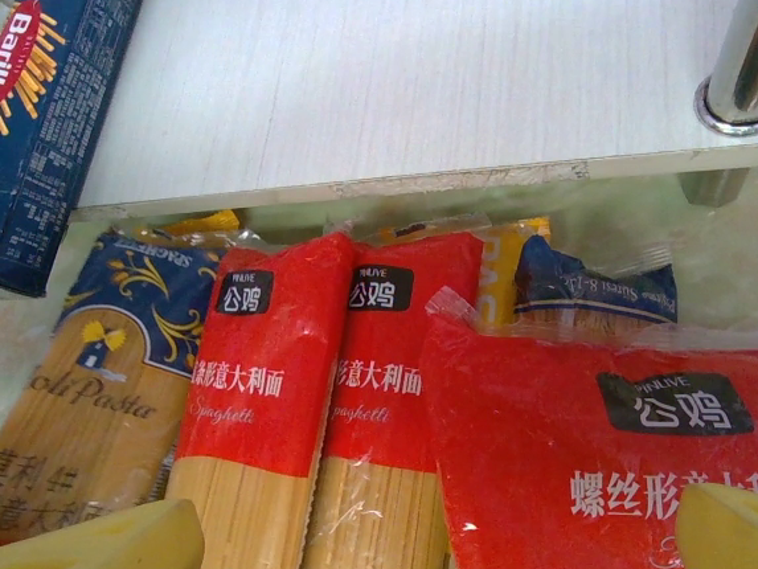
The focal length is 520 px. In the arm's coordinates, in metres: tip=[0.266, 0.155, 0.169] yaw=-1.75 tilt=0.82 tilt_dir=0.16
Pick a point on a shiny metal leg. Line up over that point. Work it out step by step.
Shiny metal leg: at (745, 98)
Going straight down, the gripper lands at: (517, 504)
Gap right in the image ~ 0.088 m
Gap up in the image ~ 0.130 m
Image right, in the arm's axes = (cos(yaw), sin(yaw)) = (cos(-1.75), sin(-1.75)) = (-0.178, -0.984)
Image up, in the arm's axes = (-sin(yaw), cos(yaw)) = (0.984, -0.178)
Move = gap right * image right + gap up * image up = 0.088 * (-0.178, -0.984) + 0.130 * (0.984, -0.178) = (0.112, -0.110) m
Target = tip + move = (0.266, 0.155) + (0.112, -0.110) = (0.378, 0.045) m
Distance to move = sqrt(0.112**2 + (-0.110)**2) = 0.157 m
Already lined up (within 0.02 m)? 0.157 >= 0.02, so no
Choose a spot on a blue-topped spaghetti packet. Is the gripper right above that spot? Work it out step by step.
Blue-topped spaghetti packet: at (562, 297)
Going straight down, the gripper lands at: (517, 504)
Gap right in the image ~ 0.017 m
Gap up in the image ~ 0.079 m
Image right, in the arm's axes = (cos(yaw), sin(yaw)) = (cos(-1.75), sin(-1.75)) = (-0.178, -0.984)
Image up, in the arm's axes = (-sin(yaw), cos(yaw)) = (0.984, -0.178)
Move = gap right * image right + gap up * image up = 0.017 * (-0.178, -0.984) + 0.079 * (0.984, -0.178) = (0.075, -0.031) m
Target = tip + move = (0.266, 0.155) + (0.075, -0.031) = (0.341, 0.124) m
Distance to move = sqrt(0.075**2 + (-0.031)**2) = 0.081 m
Lined up (within 0.02 m)? 0.081 >= 0.02, so no
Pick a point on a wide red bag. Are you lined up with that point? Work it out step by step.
Wide red bag: at (572, 446)
Going straight down, the gripper lands at: (517, 504)
Gap right in the image ~ 0.017 m
Gap up in the image ~ 0.017 m
Image right, in the arm's axes = (cos(yaw), sin(yaw)) = (cos(-1.75), sin(-1.75)) = (-0.178, -0.984)
Image up, in the arm's axes = (-sin(yaw), cos(yaw)) = (0.984, -0.178)
Move = gap right * image right + gap up * image up = 0.017 * (-0.178, -0.984) + 0.017 * (0.984, -0.178) = (0.014, -0.020) m
Target = tip + move = (0.266, 0.155) + (0.014, -0.020) = (0.280, 0.135) m
Distance to move = sqrt(0.014**2 + (-0.020)**2) = 0.024 m
Lined up (within 0.02 m)? 0.024 >= 0.02, so no
